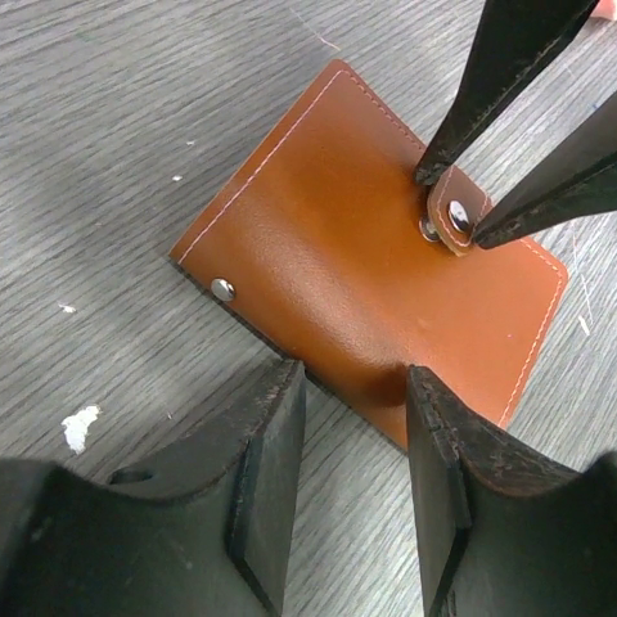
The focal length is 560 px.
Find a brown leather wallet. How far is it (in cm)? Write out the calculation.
Pixel: (370, 298)
Edges: (251, 155), (522, 386)
Apparent size = sqrt((522 - 251)^2 + (386 - 155)^2) = 356 px
Physical size ≈ 10.3 cm
Distance from the camera = focal length * physical size / apparent size = 560 * 10.3 / 356 = 16.2 cm
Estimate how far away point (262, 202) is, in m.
0.140
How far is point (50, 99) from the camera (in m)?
0.136
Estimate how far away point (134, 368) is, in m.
0.132
